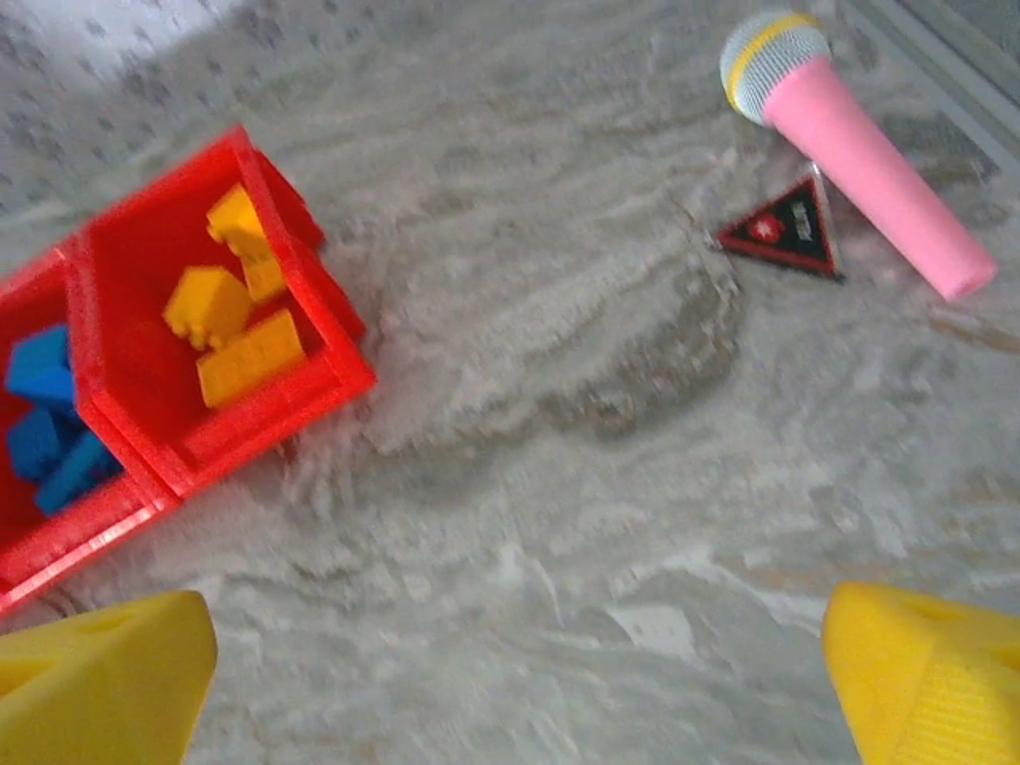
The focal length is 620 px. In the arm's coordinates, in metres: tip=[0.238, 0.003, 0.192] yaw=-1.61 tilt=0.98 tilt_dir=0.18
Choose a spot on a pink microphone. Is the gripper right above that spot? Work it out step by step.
Pink microphone: pixel (861, 144)
Spot straight below the gripper: (662, 678)
Offset right in the image ≈ 0.123 m
Offset up in the image ≈ 0.217 m
Image right, in the arm's axes = (cos(yaw), sin(yaw)) = (cos(-1.61), sin(-1.61)) = (-0.039, -0.999)
Image up, in the arm's axes = (-sin(yaw), cos(yaw)) = (0.999, -0.039)
Move = offset right · image right + offset up · image up = 0.123 · (-0.039, -0.999) + 0.217 · (0.999, -0.039) = (0.212, -0.131) m
Target = tip + move = (0.238, 0.003) + (0.212, -0.131) = (0.450, -0.128) m
Length of the move = √(0.212² + (-0.131)²) = 0.249 m
Lined up (within 0.02 m)? 0.249 ≥ 0.02, so no
